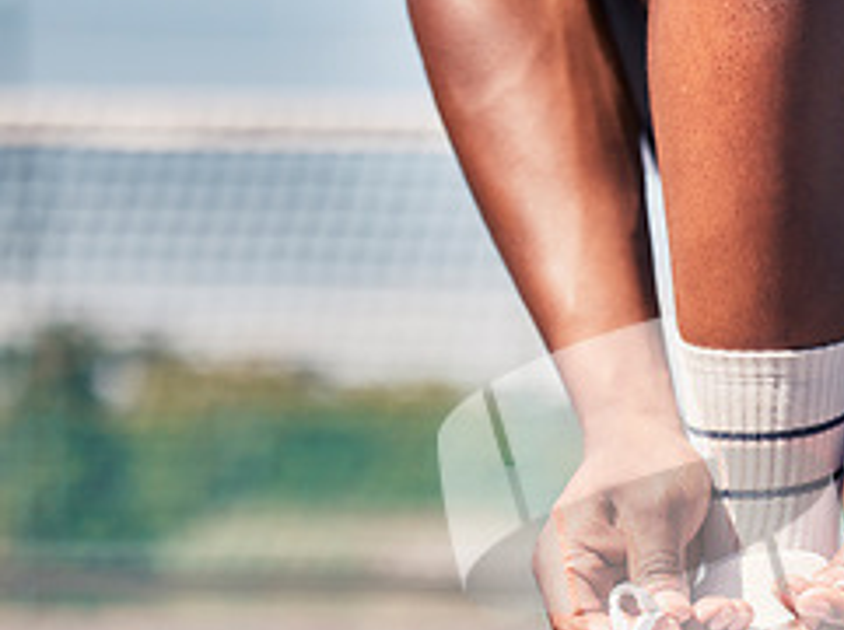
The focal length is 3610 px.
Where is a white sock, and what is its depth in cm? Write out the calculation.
Position in the image: (775, 435)
Opposite edges: (754, 351), (807, 551)
Apparent size = sqrt((807 - 754)**2 + (551 - 351)**2) = 207 px
Real size ~ 9.2 cm
Depth = focal length * real size / apparent size = 3610 * 9.2 / 207 = 160.4 cm
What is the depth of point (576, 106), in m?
1.679
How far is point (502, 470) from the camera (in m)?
1.641
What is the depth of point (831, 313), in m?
1.582
